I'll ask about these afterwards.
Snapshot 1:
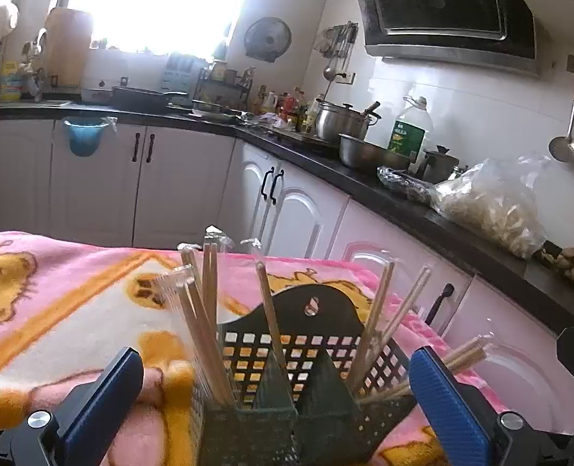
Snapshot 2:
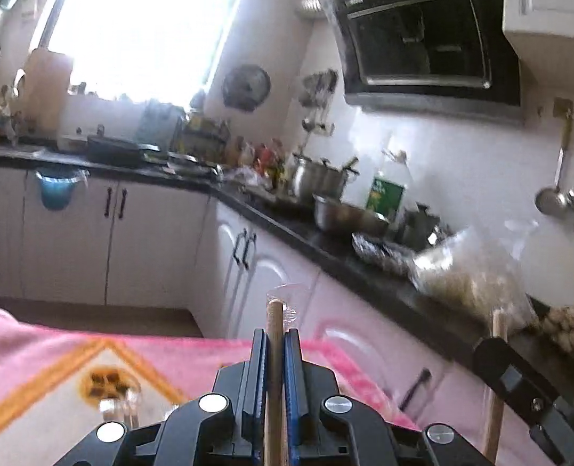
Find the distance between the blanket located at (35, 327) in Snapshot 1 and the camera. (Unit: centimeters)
29.2
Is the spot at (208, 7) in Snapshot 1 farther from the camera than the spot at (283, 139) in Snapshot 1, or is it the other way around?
spot at (208, 7) in Snapshot 1
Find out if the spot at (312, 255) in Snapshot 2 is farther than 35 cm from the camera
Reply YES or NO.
YES
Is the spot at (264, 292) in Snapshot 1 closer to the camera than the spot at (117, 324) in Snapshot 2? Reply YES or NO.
YES
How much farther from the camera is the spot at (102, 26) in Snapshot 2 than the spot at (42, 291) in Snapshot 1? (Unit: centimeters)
106.0
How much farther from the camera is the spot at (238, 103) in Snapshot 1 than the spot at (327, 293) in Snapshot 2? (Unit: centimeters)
108.7
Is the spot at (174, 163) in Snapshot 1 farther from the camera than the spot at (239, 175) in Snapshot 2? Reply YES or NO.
NO
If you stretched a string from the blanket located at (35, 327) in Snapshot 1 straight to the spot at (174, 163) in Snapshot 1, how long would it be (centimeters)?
117.1
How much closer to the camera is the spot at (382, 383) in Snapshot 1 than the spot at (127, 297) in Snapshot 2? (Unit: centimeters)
110.9
